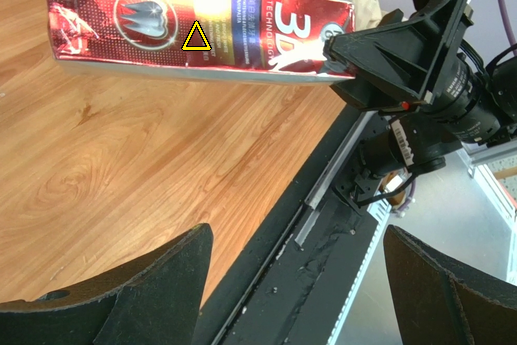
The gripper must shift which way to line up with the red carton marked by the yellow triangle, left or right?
Left
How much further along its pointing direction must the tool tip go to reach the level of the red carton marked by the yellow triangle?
Around 131 mm
